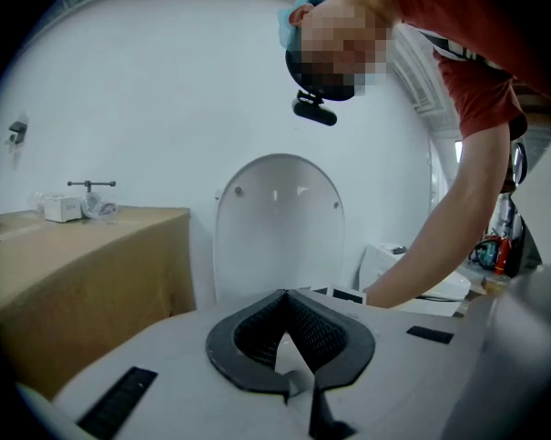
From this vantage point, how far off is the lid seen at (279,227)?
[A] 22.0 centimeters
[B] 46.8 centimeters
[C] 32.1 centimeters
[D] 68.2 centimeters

C

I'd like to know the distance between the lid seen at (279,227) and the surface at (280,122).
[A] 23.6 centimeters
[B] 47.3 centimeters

B

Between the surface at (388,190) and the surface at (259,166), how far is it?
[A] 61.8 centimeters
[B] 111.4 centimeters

B

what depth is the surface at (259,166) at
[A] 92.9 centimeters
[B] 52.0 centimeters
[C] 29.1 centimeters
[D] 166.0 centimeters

C

